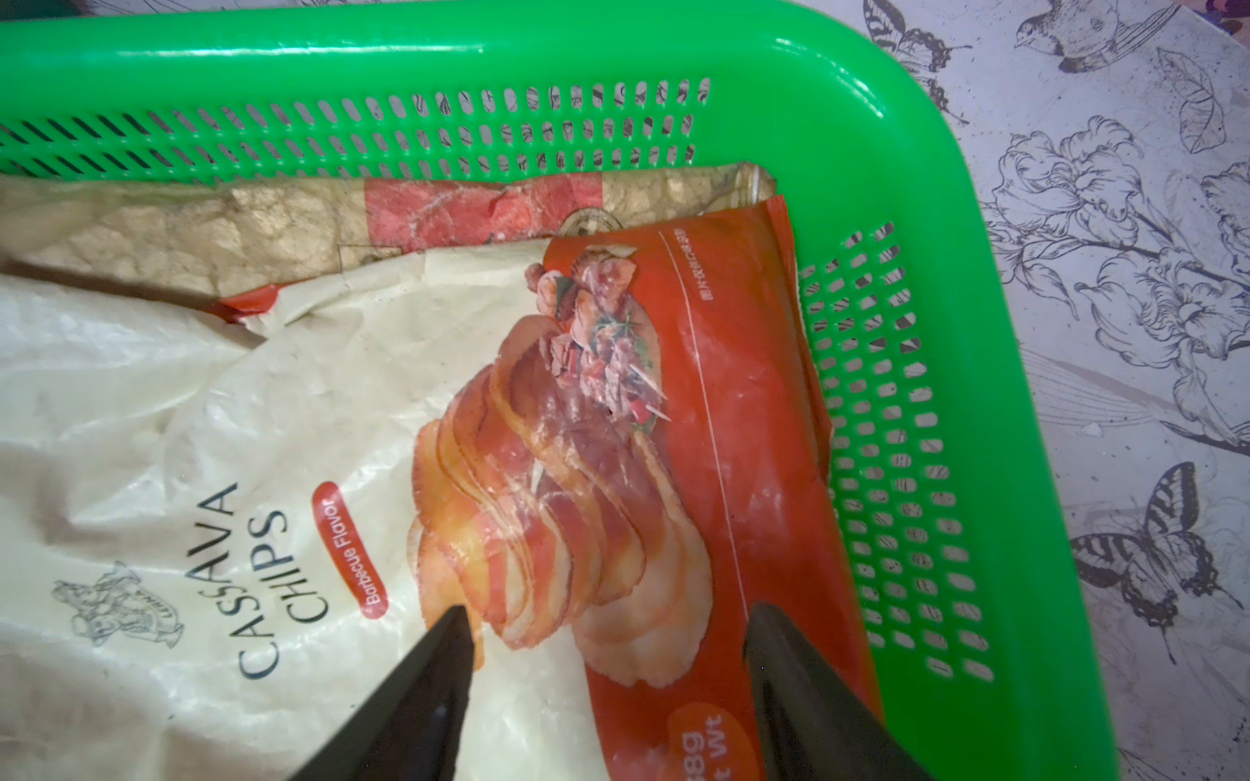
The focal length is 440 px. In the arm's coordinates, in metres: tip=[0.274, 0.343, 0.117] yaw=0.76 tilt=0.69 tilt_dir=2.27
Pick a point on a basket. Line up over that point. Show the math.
Basket: pixel (440, 90)
Going straight down, the gripper lands at: (609, 595)
Offset right in the image ≈ -0.056 m
Offset up in the image ≈ 0.141 m
Image right, in the arm's axes = (cos(yaw), sin(yaw)) = (cos(0.76), sin(0.76)) = (0.725, 0.689)
Image up, in the arm's axes = (-sin(yaw), cos(yaw)) = (-0.689, 0.725)
Move = offset right × image right + offset up × image up = -0.056 × (0.725, 0.689) + 0.141 × (-0.689, 0.725) = (-0.138, 0.064) m
New position = tip + move = (0.274, 0.343) + (-0.138, 0.064) = (0.136, 0.407) m
Length of the move = √((-0.138)² + 0.064²) = 0.152 m
Lined up before moving (within 0.02 m)? 0.152 ≥ 0.02, so no
